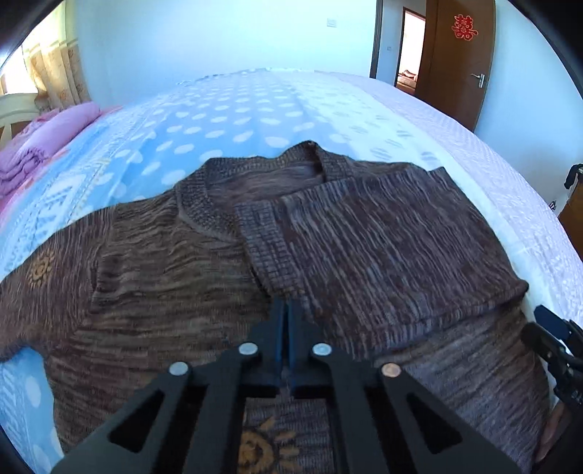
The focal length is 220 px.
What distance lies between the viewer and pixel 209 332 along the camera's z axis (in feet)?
0.42

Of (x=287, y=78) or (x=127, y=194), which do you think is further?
(x=287, y=78)

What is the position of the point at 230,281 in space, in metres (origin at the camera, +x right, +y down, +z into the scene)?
(-0.037, 0.022, 0.147)

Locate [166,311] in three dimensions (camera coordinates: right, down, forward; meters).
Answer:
(-0.082, 0.043, 0.134)

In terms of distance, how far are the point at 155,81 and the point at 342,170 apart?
213.0 centimetres

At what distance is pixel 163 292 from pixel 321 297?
0.369 feet

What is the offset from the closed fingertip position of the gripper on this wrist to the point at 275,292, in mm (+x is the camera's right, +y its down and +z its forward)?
(-6, -7, 12)

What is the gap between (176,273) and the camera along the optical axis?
15.3 cm

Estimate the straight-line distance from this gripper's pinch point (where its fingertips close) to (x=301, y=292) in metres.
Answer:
0.02

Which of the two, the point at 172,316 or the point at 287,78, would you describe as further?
the point at 287,78

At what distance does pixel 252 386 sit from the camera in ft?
0.20

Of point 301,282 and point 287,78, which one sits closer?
point 301,282

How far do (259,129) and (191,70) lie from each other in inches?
72.78

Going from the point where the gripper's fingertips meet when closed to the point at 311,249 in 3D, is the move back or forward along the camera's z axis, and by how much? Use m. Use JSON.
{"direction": "forward", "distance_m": 0.033}

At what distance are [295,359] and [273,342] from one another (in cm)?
1.3

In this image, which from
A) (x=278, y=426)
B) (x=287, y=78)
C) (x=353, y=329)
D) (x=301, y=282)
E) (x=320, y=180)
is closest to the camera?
(x=278, y=426)

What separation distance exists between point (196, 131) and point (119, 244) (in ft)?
0.86

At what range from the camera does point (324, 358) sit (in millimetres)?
70

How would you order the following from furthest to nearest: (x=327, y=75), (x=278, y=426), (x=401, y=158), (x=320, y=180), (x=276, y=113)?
1. (x=327, y=75)
2. (x=276, y=113)
3. (x=401, y=158)
4. (x=320, y=180)
5. (x=278, y=426)

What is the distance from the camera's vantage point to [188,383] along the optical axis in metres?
0.06

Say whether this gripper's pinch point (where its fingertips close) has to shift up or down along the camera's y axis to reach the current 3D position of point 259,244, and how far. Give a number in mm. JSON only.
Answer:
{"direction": "up", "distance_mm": 38}

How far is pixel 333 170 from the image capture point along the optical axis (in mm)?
219

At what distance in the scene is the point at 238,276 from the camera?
0.15m

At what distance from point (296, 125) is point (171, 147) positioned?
0.687 feet

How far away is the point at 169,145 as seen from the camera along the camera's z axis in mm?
310

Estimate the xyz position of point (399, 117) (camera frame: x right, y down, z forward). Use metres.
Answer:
(0.279, -0.318, 0.421)

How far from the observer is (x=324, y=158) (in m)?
0.23
